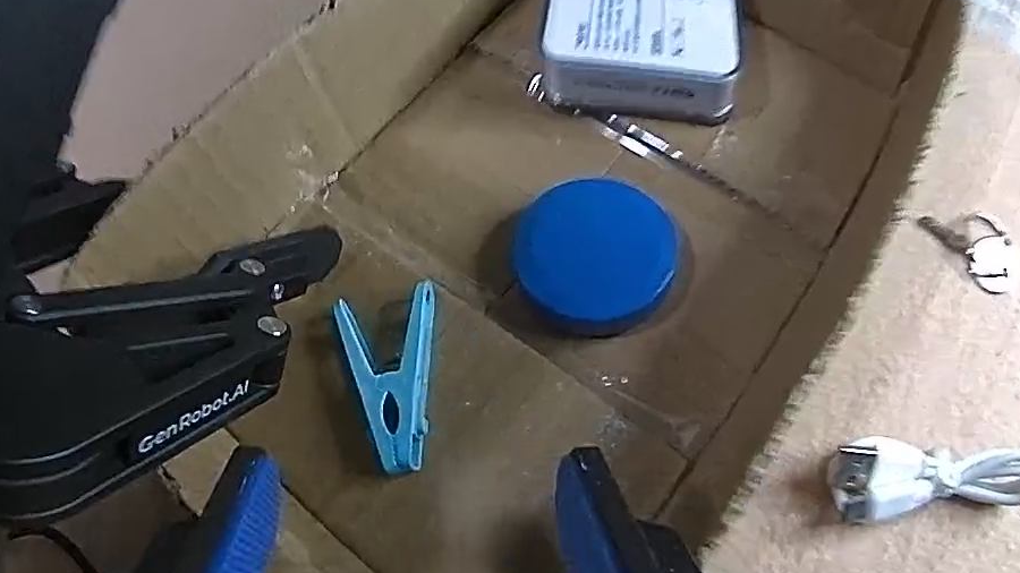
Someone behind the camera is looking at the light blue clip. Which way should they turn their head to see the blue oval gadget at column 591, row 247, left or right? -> right
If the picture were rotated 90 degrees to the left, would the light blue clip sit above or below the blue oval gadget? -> below
